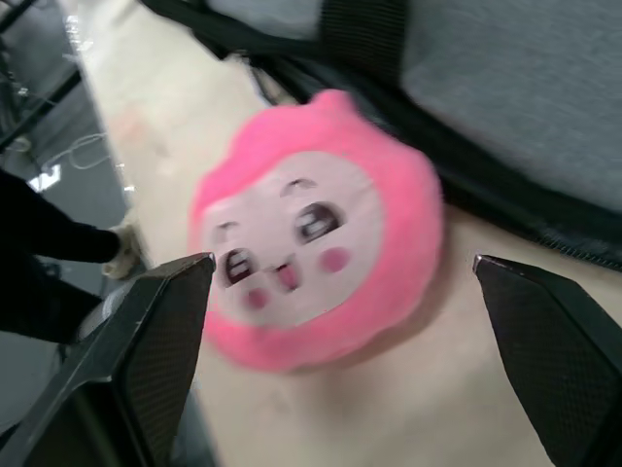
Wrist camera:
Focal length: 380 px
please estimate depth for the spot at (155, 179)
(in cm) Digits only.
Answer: 21.2
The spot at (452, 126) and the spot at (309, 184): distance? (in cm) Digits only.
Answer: 5.0
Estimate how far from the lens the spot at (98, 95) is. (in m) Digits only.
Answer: 0.266
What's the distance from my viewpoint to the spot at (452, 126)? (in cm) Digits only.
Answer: 12.3
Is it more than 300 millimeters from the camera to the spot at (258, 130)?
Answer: No
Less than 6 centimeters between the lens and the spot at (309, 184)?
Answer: No
